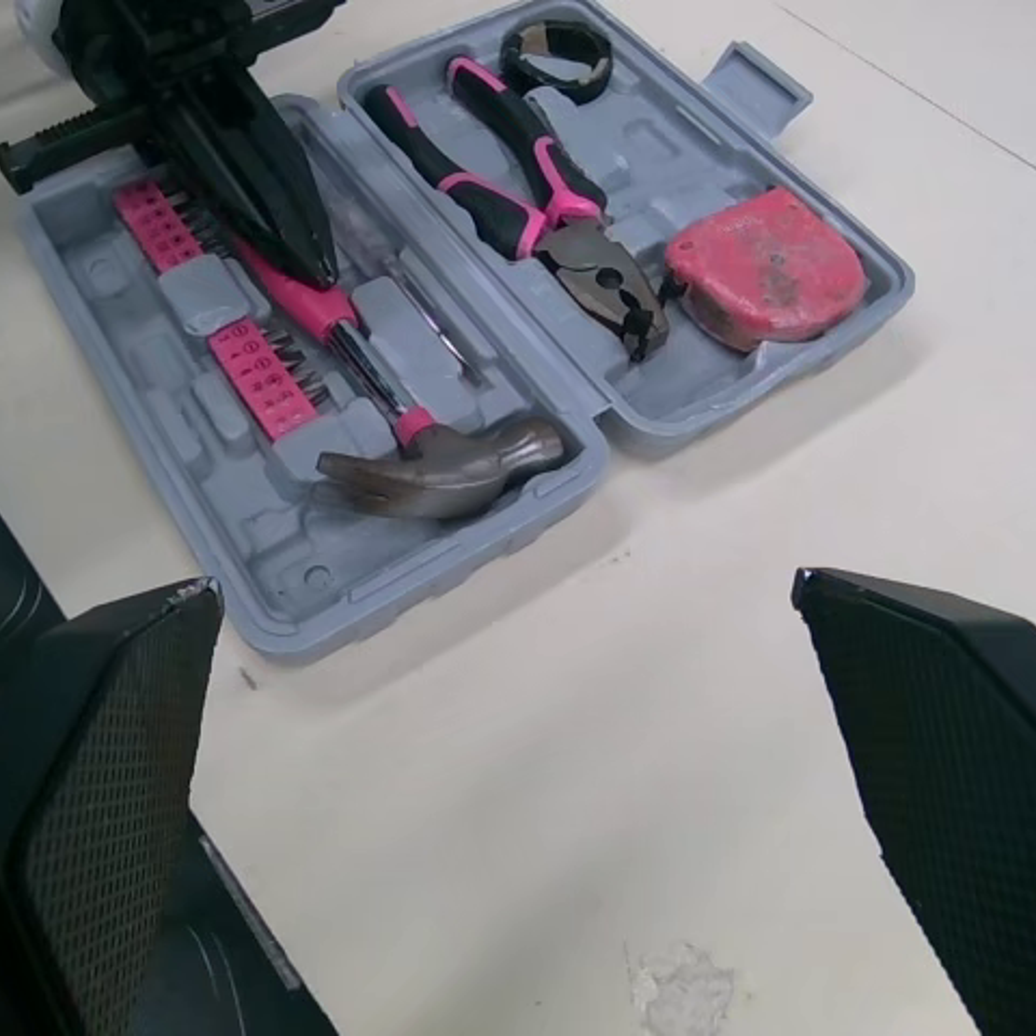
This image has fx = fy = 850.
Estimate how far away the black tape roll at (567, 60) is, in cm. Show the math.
Physical size ~ 4.6 cm
Edges: (501, 47), (612, 69)
Size in pixels = sqrt((612 - 501)**2 + (69 - 47)**2) = 113 px
Distance = focal length * physical size / size in pixels = 850 * 4.6 / 113 = 34.6 cm
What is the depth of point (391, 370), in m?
0.276
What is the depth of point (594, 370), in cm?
27.4
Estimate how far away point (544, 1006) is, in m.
0.203
